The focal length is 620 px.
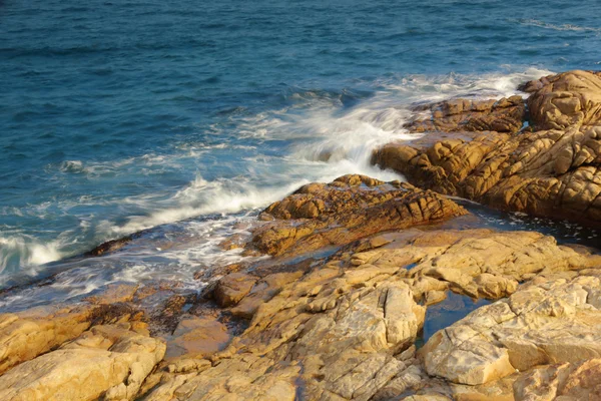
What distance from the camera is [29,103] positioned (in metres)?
25.5

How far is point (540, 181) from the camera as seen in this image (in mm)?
14258

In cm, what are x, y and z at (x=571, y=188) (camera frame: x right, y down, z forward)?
(592, -25, 1361)

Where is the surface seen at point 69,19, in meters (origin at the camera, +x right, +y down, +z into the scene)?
(-14.61, -11.44, 39.44)

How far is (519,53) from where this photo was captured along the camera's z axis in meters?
29.7

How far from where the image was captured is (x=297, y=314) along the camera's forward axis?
33.0 feet

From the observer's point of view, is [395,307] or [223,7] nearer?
[395,307]

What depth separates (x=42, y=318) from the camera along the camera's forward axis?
34.2 feet

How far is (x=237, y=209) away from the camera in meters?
16.4

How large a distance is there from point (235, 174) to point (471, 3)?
98.7ft

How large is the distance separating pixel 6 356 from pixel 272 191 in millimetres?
9131

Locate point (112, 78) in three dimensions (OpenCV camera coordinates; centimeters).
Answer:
(-884, -573, 2934)

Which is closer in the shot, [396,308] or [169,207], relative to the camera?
[396,308]

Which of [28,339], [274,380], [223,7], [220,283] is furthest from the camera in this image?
[223,7]

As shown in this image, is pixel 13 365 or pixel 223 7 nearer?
pixel 13 365

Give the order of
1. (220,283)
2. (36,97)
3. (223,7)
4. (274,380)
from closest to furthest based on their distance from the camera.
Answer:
(274,380), (220,283), (36,97), (223,7)

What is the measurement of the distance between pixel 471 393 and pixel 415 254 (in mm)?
4690

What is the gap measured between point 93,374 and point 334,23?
108 ft

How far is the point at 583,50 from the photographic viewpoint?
29375 millimetres

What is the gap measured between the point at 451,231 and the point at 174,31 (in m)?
28.5

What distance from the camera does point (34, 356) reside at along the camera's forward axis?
381 inches

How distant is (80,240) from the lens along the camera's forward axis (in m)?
15.0

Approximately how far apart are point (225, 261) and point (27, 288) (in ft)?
13.1
